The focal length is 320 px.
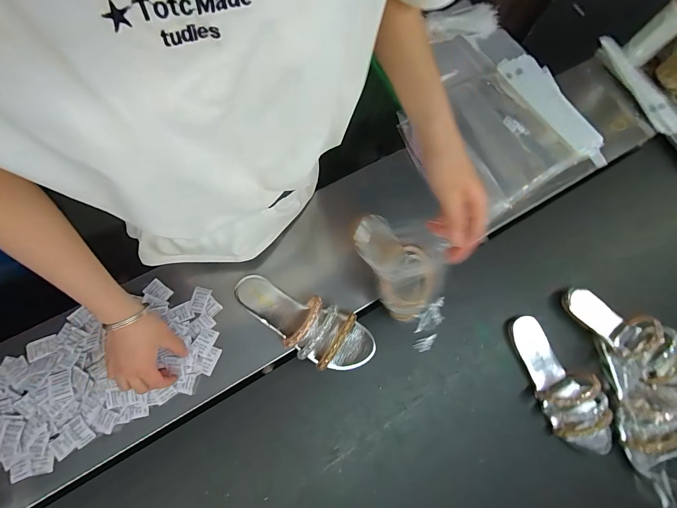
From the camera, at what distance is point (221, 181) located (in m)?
0.303

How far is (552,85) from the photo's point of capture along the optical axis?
2.327 feet

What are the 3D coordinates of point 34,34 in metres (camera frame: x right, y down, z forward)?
(-0.137, -0.098, 0.142)

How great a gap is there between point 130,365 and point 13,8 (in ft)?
1.321

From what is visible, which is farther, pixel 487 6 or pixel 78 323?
pixel 487 6

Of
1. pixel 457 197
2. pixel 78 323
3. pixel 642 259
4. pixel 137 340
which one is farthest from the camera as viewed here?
pixel 642 259

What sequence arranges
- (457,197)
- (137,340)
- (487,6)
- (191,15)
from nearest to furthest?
1. (191,15)
2. (457,197)
3. (137,340)
4. (487,6)

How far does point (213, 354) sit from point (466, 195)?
0.439m

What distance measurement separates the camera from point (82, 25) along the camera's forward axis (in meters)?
0.150

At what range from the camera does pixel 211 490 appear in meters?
0.486

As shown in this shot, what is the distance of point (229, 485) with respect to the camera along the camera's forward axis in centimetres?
49.0

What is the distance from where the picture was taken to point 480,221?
32.7cm

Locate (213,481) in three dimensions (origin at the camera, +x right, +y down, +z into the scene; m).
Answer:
(-0.194, 0.353, 0.491)

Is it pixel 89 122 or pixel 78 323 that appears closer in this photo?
pixel 89 122

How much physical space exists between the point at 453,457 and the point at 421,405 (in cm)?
9.2

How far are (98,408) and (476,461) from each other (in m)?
0.593

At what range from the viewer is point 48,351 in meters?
0.487

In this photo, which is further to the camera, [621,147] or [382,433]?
[621,147]

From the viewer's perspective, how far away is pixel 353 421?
525mm

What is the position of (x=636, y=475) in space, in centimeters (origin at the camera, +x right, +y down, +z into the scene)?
(50.7, 37.7, 53.7)

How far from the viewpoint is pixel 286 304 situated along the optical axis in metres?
0.526

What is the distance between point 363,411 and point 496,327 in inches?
11.45

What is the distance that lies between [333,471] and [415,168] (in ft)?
1.844
